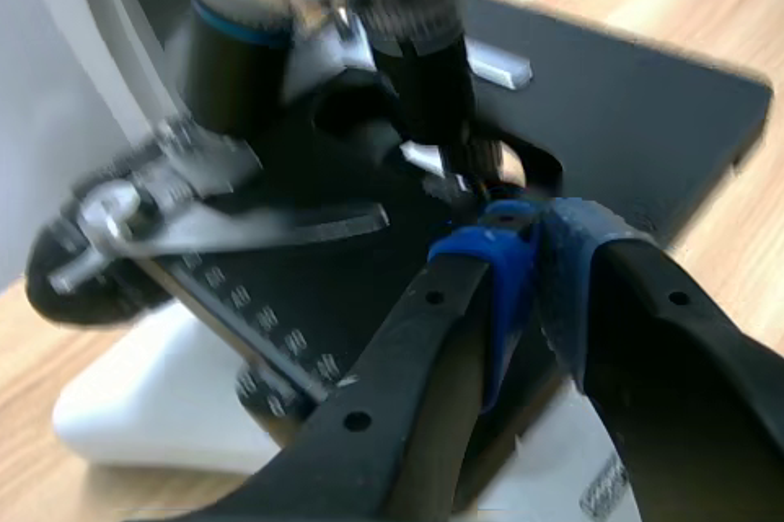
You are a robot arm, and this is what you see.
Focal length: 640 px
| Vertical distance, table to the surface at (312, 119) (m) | 0.186 |
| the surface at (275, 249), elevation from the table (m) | 0.185 |
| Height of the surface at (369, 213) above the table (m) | 0.187 |
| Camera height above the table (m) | 0.293 |
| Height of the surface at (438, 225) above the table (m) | 0.184 |
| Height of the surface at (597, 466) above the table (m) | 0.059 |
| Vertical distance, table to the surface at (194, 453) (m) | 0.038 |
